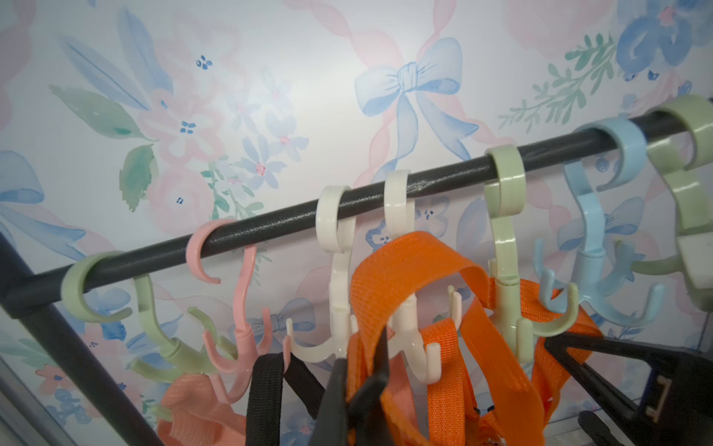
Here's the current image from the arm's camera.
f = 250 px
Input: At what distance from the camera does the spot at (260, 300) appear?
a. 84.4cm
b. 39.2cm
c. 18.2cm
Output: b
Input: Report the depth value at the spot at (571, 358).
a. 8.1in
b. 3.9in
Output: a
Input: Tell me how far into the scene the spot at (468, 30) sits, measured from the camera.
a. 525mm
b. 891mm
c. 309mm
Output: c
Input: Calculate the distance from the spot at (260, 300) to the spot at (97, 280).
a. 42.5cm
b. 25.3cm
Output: b
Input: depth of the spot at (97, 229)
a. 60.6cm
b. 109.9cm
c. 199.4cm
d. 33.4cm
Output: d
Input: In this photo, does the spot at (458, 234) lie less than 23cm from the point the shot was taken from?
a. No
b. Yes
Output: a
